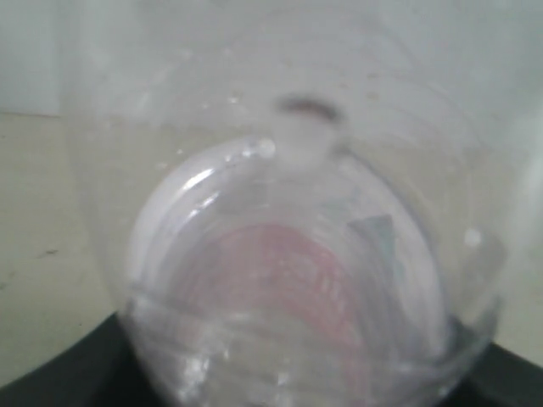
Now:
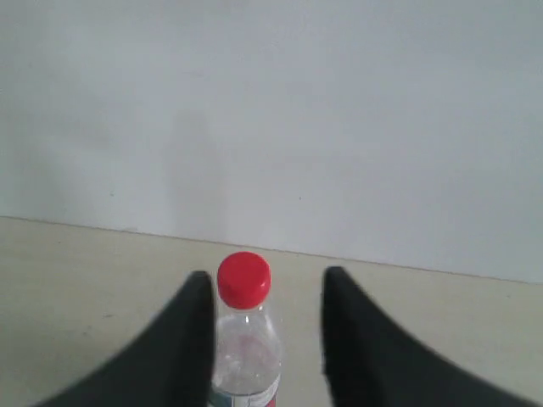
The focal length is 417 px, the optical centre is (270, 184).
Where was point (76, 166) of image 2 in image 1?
out of view
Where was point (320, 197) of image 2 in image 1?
out of view
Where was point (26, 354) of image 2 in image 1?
out of view
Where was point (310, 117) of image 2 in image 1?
out of view
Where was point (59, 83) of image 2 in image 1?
out of view
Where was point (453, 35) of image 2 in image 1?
out of view
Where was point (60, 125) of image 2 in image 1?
out of view
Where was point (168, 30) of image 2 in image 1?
out of view
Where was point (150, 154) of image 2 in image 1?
out of view
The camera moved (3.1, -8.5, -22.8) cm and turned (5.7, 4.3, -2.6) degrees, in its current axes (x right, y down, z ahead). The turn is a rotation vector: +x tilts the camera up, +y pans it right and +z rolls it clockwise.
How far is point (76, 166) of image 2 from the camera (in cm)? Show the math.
In image 1: out of view, so can't triangulate
Depth: about 44.4 cm
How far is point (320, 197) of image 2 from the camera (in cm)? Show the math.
In image 1: out of view, so can't triangulate
Depth: about 44.2 cm
